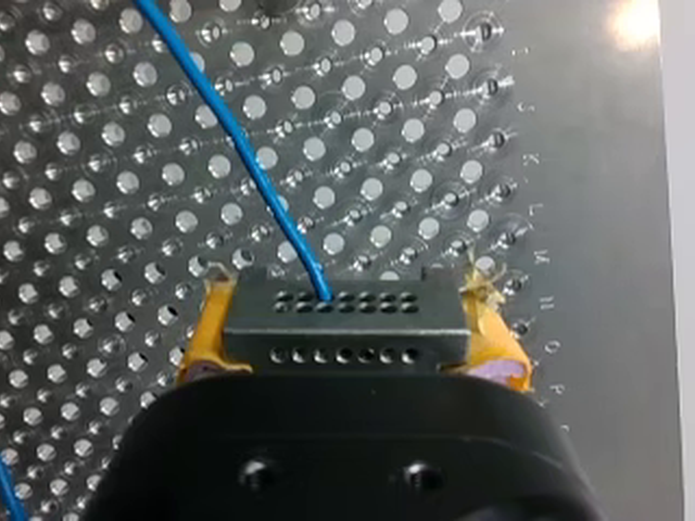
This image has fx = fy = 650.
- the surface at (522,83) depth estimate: 26.9 centimetres
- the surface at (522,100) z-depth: 27.2 centimetres
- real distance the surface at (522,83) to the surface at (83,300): 21.1 centimetres
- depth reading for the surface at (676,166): 28.5 centimetres
